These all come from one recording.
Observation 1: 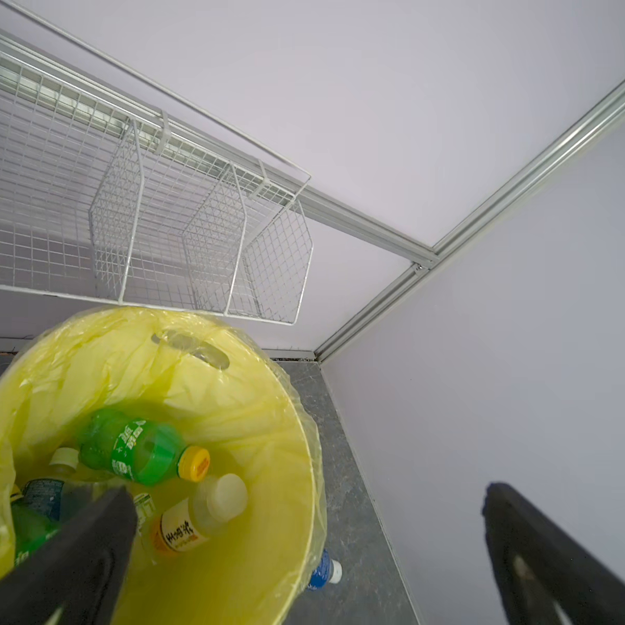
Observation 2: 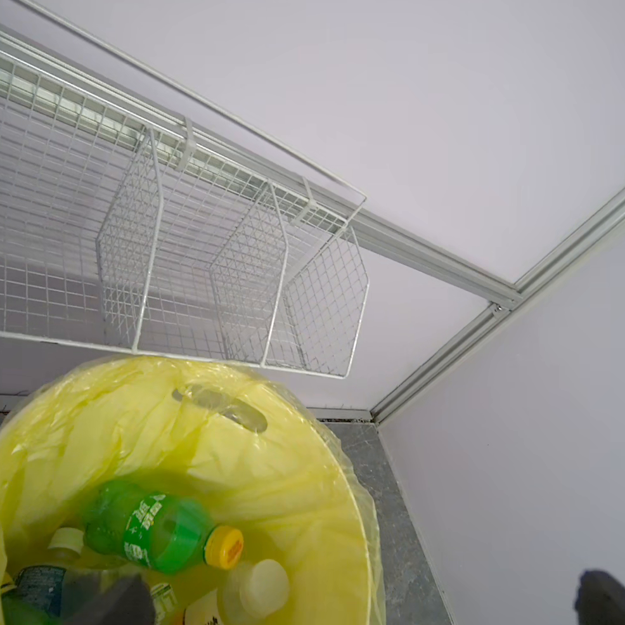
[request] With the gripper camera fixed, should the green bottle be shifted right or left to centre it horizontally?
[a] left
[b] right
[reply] b
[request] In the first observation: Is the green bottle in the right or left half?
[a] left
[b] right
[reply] a
